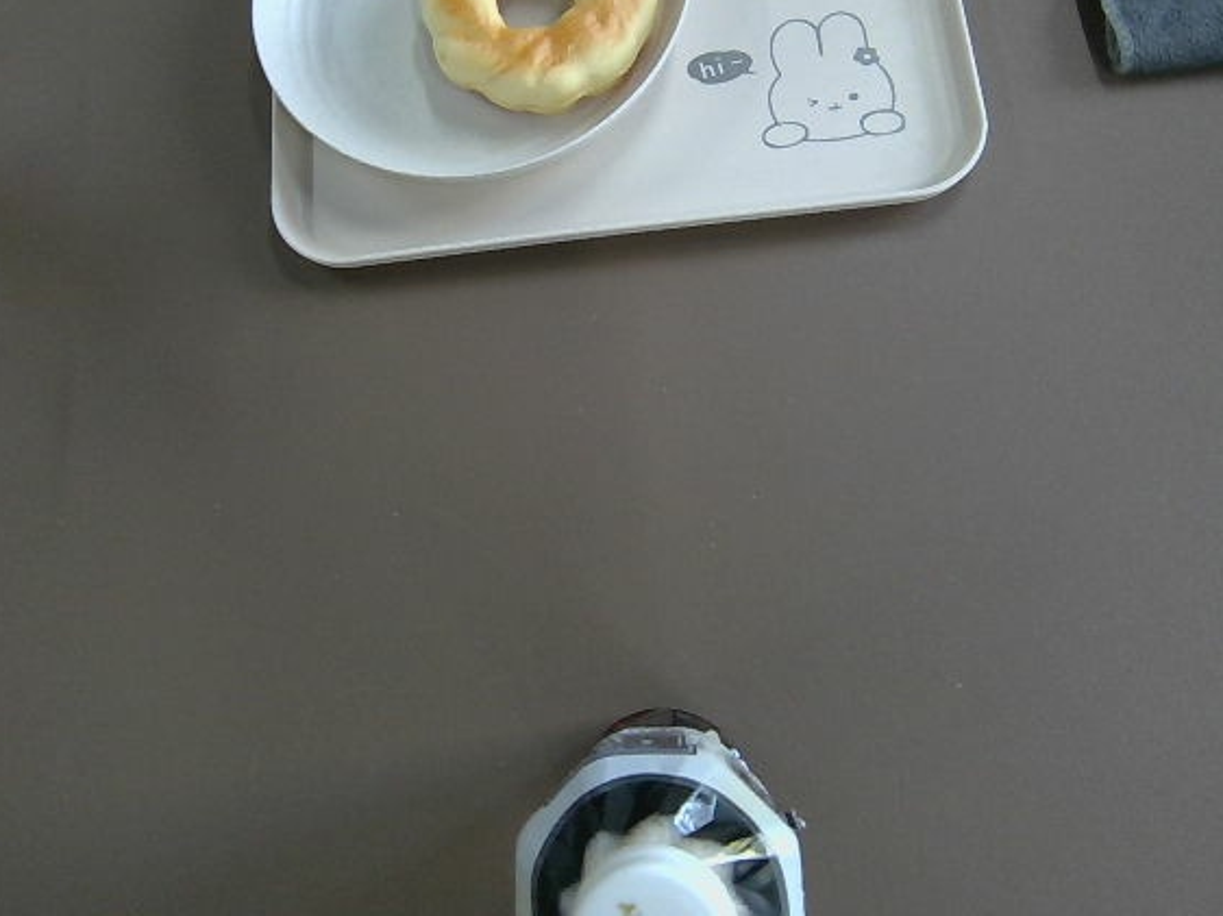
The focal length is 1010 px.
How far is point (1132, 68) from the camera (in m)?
0.417
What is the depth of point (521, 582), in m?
0.400
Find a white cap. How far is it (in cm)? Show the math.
Position in the image: (653, 877)
Edge pixels: (584, 880), (723, 880)
Size in pixels = 723 - 584 = 139 px
Real size ≈ 2.6 cm
Distance = focal length × real size / size in pixels = 1010 × 2.6 / 139 = 18.9 cm
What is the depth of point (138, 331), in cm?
45.2
